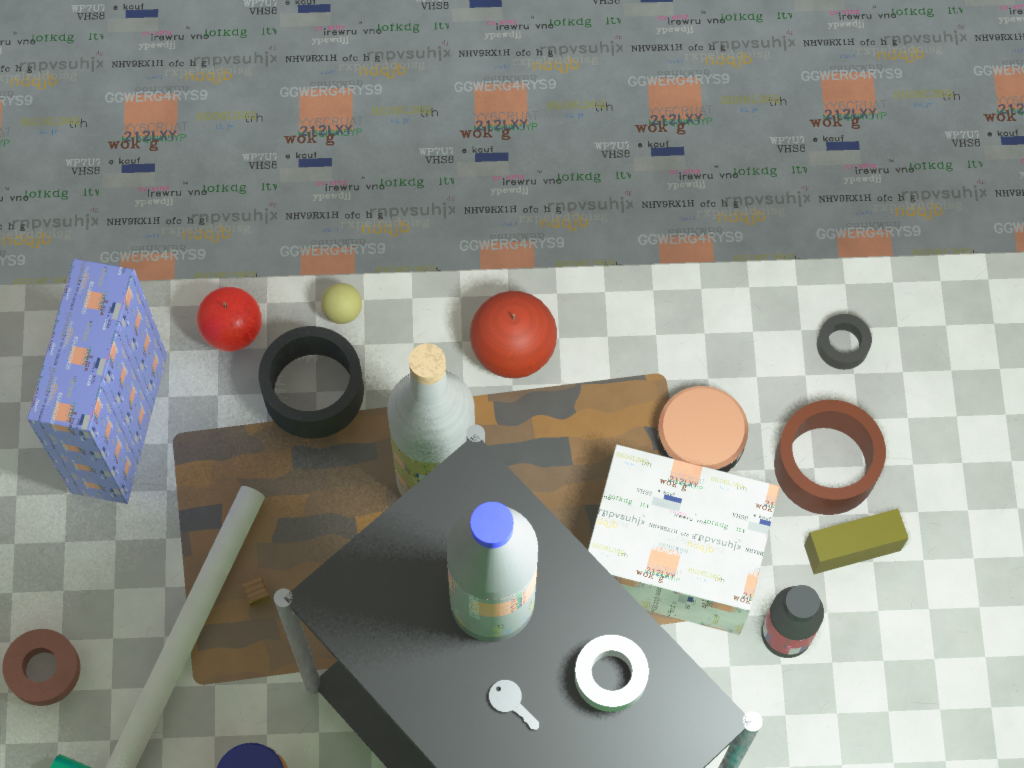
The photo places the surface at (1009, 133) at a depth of 10.2 feet.
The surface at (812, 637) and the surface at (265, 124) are 4.7 feet apart.
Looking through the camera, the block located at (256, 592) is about 6.6 feet away.
